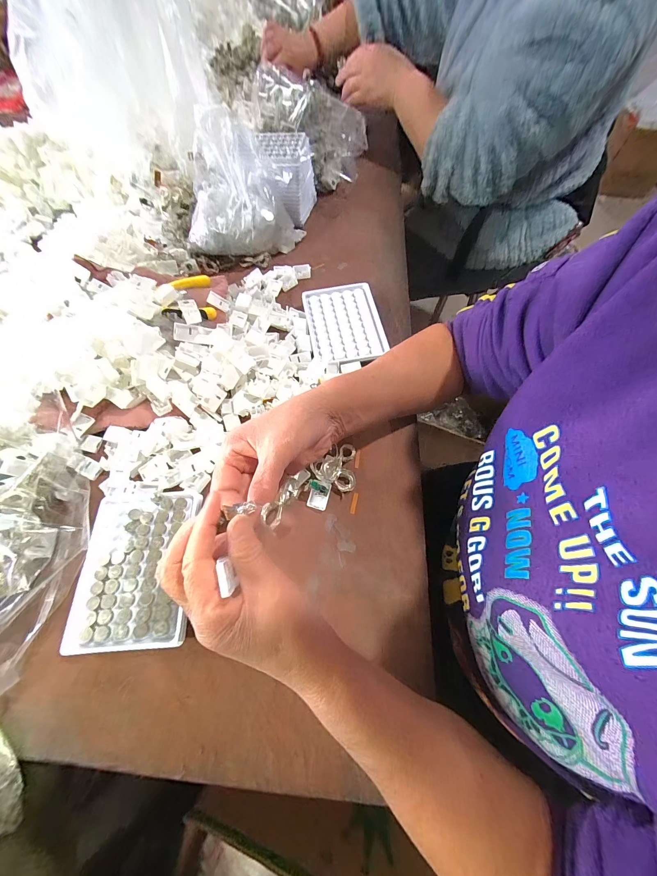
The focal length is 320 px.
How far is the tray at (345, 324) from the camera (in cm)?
42.5
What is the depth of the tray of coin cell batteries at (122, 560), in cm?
28.7
